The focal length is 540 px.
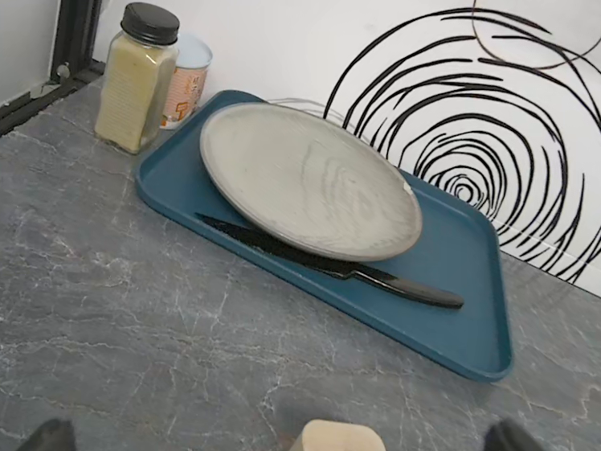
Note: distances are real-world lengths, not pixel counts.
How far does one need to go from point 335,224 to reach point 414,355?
0.365 ft

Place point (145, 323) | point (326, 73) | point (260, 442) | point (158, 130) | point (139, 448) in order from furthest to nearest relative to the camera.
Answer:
1. point (326, 73)
2. point (158, 130)
3. point (145, 323)
4. point (260, 442)
5. point (139, 448)

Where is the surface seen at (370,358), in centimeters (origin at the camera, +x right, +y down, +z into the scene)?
(4.5, 7.8, 37.4)

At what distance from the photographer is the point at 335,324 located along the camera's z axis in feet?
1.262

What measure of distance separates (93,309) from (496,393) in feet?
0.895

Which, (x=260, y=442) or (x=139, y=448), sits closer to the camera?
(x=139, y=448)

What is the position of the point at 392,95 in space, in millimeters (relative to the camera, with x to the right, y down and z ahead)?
(94, -126, 542)

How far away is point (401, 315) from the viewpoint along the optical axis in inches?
16.30

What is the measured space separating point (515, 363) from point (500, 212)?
0.191m

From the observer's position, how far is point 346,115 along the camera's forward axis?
0.559 meters

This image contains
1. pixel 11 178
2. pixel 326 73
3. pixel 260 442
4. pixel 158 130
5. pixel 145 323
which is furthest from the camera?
pixel 326 73

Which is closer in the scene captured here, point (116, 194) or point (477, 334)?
point (116, 194)

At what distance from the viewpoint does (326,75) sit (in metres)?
0.545

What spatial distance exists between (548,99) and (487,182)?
0.323 ft

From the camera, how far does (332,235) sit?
16.87 inches

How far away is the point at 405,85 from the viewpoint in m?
0.535

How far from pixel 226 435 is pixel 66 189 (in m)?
0.193

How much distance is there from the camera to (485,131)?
0.542 m

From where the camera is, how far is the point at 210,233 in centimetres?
38.6

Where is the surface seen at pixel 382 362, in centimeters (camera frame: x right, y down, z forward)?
(5.4, 8.1, 37.7)

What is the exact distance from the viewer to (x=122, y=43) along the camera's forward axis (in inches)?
15.09

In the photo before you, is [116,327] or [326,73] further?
[326,73]

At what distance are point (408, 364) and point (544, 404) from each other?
10.4 centimetres
